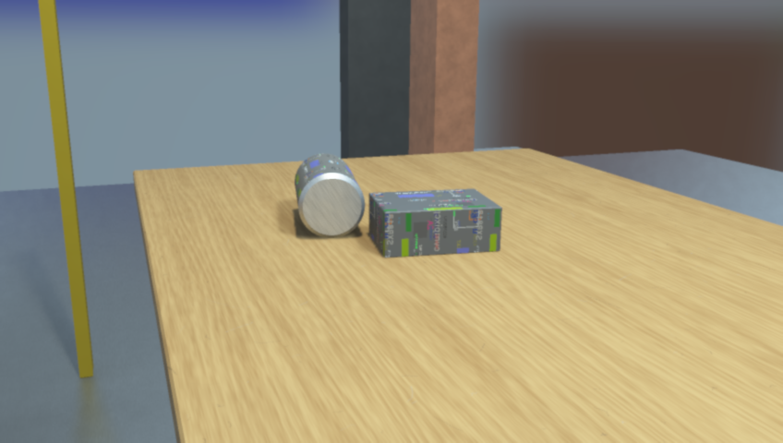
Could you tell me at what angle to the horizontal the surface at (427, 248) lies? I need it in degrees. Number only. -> 90
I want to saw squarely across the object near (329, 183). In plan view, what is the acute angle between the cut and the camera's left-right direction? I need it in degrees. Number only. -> 9
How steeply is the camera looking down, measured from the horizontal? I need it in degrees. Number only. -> 15
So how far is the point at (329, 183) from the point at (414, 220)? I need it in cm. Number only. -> 10
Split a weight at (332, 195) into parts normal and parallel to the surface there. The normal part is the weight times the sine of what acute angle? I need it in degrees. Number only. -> 0
